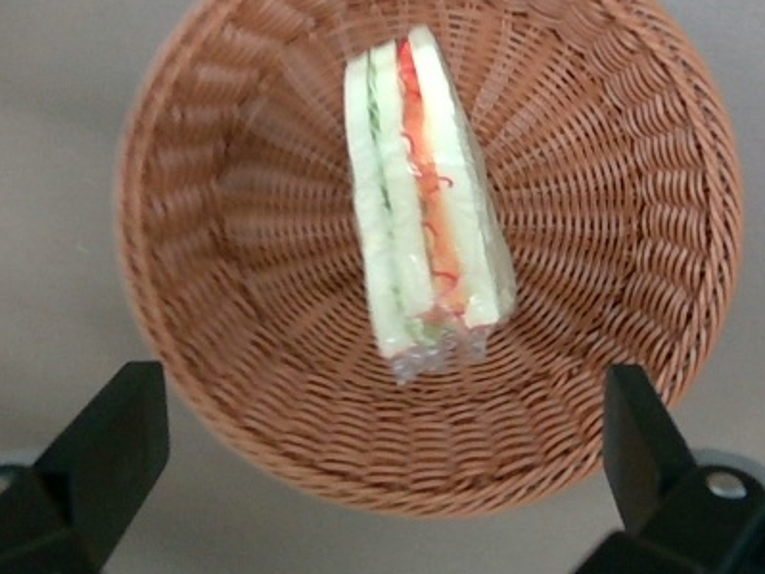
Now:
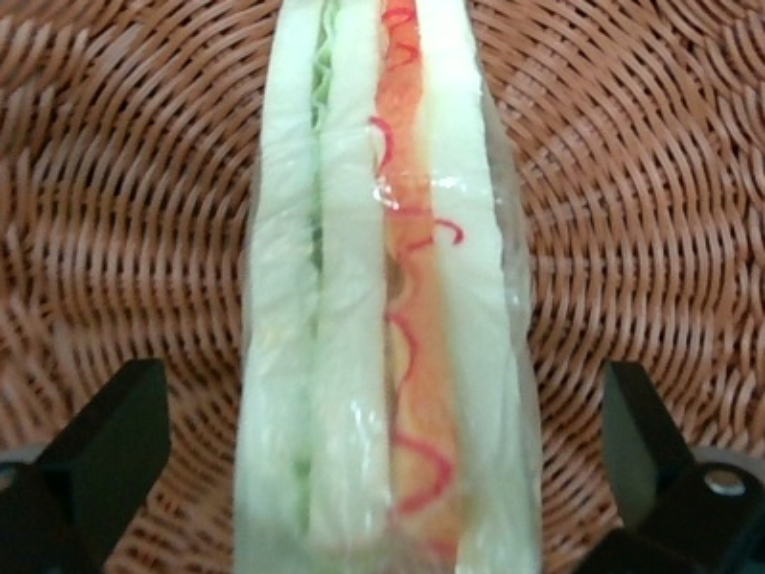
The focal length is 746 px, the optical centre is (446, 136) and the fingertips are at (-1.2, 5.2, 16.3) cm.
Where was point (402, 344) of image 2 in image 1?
[431, 234]
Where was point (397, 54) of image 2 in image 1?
[410, 97]
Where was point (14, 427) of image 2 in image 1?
[236, 330]
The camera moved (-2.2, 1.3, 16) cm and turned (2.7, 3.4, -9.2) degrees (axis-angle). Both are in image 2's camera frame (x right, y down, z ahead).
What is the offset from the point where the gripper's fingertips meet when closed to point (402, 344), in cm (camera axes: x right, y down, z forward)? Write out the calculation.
Same point in image 1: (431, 234)
Lens distortion: small
Corrected for the turn = (431, 234) rotated by (-2.7, -3.4, 9.2) degrees = (368, 263)
Shift in y = 263 - 344 = -81 px
Pixels from centre = 263 - 136 = 127 px
Depth = (focal length × move down - pixels from centre × move ahead) / shift = (746 × 1.3 - 127 × 16) / (-81) = (969.8 - 2032) / (-81) = -1062.2 / (-81) = 13.1 cm
Right of the camera = (x - centre x) × depth / focal length = (402 - 446) × 13.1 / 746 = -0.8 cm
Down from the camera = (y - centre y) × depth / focal length = (344 - 136) × 13.1 / 746 = 3.7 cm
Offset = (right, down, depth) - fingertips = (-0.8, 3.7, 13.1) - (-1.2, 5.2, 16.3) = (0.4, -1.5, -3.2) cm
Between the fingers? no
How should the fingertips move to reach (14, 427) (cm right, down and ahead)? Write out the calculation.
Same point in image 1: (236, 330)
Lens distortion: small
Corrected for the turn = (236, 330) rotated by (-2.7, -3.4, 9.2) degrees = (152, 331)
Shift in x = 152 - 14 = 138 px
Pixels from centre = 152 - 446 = -294 px
Depth = (focal length × move right - pixels from centre × move ahead) / shift = (746 × (-2.2) - (-294) × 16) / 138 = (-1641.2 - (-4704)) / 138 = 3062.8 / 138 = 22.2 cm
Right of the camera = (x - centre x) × depth / focal length = (14 - 446) × 22.2 / 746 = -12.9 cm
Down from the camera = (y - centre y) × depth / focal length = (427 - 136) × 22.2 / 746 = 8.7 cm
Offset = (right, down, depth) - fingertips = (-12.9, 8.7, 22.2) - (-1.2, 5.2, 16.3) = (-11.7, 3.5, 5.9) cm
Between the fingers? no
